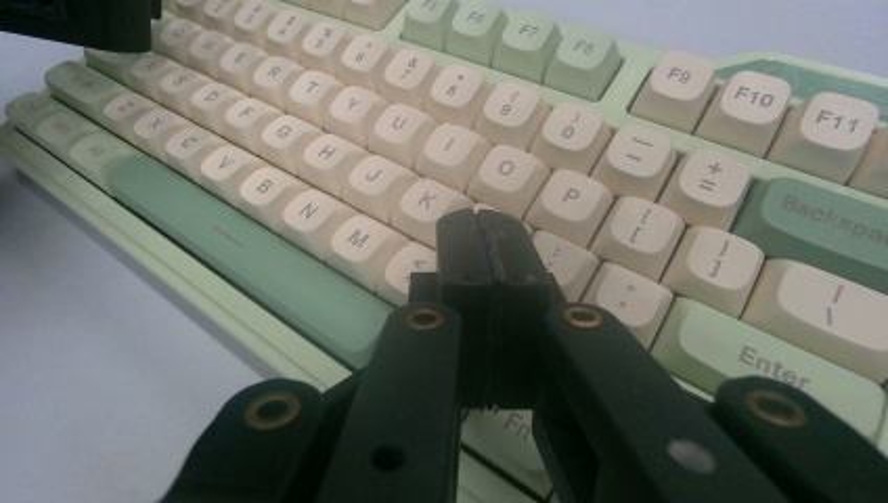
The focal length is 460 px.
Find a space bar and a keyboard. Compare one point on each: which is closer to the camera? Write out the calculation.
Space bar: pixel (321, 304), depth: about 11.9 cm
Keyboard: pixel (267, 151), depth: about 14.6 cm
Comparison: 11.9 < 14.6
Closer to the camera: space bar
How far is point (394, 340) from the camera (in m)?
0.07
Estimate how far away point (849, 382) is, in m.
0.09
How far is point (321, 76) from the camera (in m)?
0.15
